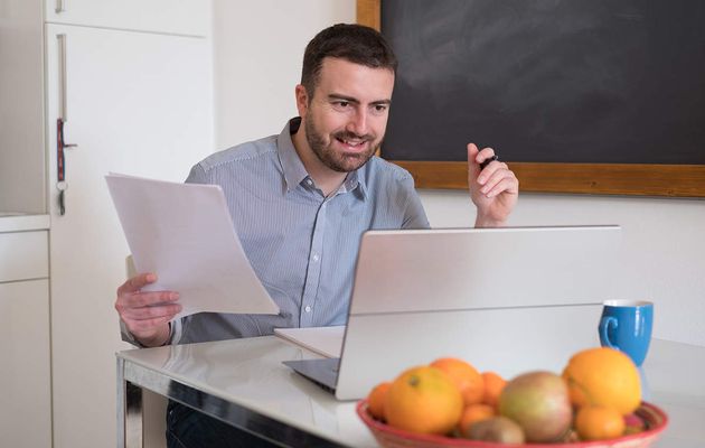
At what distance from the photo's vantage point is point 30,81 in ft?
9.55

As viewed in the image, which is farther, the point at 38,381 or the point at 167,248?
the point at 38,381

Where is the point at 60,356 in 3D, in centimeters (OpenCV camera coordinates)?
(-90, 41, 292)

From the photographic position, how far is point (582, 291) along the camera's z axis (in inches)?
47.8

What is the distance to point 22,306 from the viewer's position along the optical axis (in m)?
2.82

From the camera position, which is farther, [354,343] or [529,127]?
[529,127]

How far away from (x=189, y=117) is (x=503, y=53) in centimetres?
123

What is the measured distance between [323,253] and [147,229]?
2.01 ft

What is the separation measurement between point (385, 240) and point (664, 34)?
4.19 feet

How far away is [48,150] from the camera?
9.42 ft

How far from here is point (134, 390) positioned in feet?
4.87

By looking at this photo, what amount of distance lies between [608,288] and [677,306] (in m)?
0.95

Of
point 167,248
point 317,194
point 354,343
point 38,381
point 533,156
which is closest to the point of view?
point 354,343

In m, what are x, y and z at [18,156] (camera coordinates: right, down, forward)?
(-1.05, -0.21, 2.99)

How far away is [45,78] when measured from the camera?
9.39 ft

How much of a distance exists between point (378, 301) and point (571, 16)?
1.42 metres

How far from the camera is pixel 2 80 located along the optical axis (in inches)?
119

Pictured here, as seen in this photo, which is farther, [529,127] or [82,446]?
[82,446]

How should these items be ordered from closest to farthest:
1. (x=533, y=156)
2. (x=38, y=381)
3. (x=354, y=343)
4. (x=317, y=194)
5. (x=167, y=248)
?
(x=354, y=343), (x=167, y=248), (x=317, y=194), (x=533, y=156), (x=38, y=381)

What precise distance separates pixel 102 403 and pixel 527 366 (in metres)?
2.09

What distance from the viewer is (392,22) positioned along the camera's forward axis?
276 cm

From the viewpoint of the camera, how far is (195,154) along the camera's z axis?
3.24 meters

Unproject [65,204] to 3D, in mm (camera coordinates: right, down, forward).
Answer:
(-874, -60, 2889)
